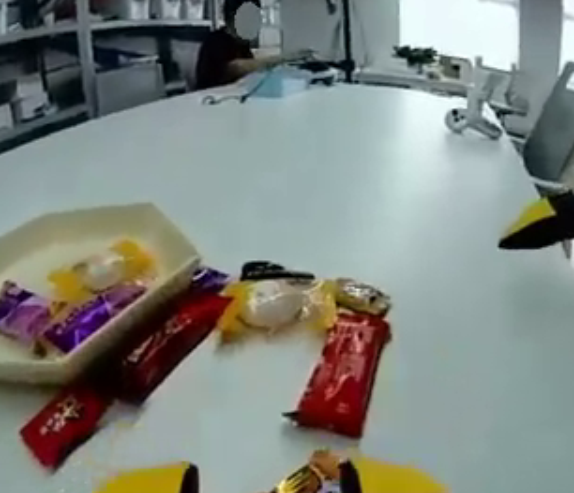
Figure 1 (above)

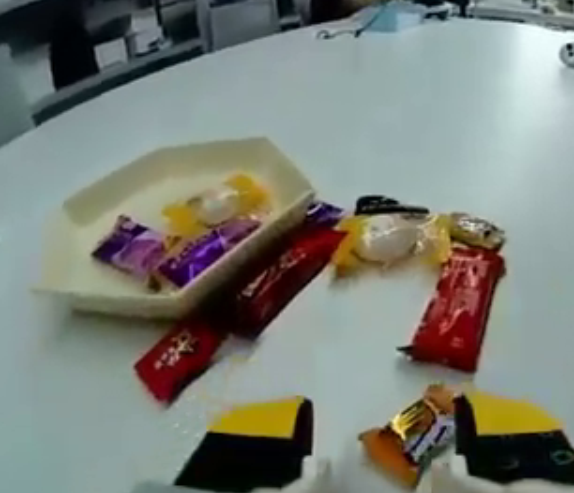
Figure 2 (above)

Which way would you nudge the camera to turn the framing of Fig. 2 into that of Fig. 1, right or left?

right

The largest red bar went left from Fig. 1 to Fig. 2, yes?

no

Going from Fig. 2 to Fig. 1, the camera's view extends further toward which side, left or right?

right

